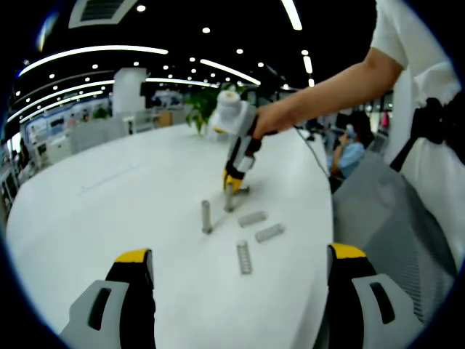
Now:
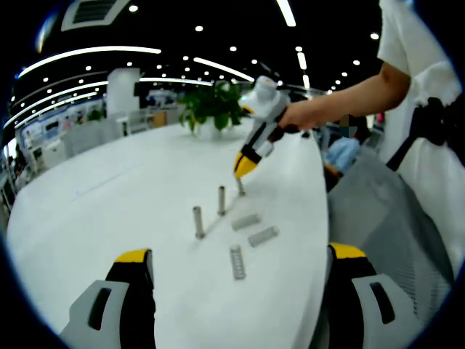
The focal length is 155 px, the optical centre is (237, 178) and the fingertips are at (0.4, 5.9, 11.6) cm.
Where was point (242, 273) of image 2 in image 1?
[248, 268]
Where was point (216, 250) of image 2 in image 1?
[223, 246]
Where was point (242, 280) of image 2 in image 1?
[248, 275]
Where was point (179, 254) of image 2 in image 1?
[185, 250]
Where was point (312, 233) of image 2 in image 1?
[316, 232]
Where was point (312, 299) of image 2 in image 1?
[313, 298]
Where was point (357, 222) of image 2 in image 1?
[361, 222]
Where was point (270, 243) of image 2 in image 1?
[277, 239]
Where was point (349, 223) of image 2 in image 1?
[353, 223]
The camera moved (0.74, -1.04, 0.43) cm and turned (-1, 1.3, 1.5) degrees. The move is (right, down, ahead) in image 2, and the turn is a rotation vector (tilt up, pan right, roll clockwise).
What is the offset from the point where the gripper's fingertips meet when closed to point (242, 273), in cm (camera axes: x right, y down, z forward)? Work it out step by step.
Same point in image 1: (248, 268)
Lens distortion: too large to triangulate
Depth ≈ 17.9 cm
Right of the camera ≈ 0.6 cm
Down from the camera ≈ 12.7 cm
From the fingertips = (right, down, depth) − fingertips = (0.6, 12.7, 17.9) − (0.4, 5.9, 11.6) = (0.2, 6.8, 6.3) cm
Between the fingers? no
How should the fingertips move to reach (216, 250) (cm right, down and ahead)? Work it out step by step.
Same point in image 1: (223, 246)
Lens distortion: small
With the camera's turn undone = (223, 246) rotated by (1, -1.3, -1.5) degrees = (221, 243)
Disparity in y = 243 − 250 = -7 px, too small to triangulate
Depth ≈ 21.2 cm
Right of the camera ≈ -3.0 cm
Down from the camera ≈ 10.8 cm
From the fingertips = (right, down, depth) − fingertips = (-3.0, 10.8, 21.2) − (0.4, 5.9, 11.6) = (-3.4, 4.9, 9.6) cm
Between the fingers? no
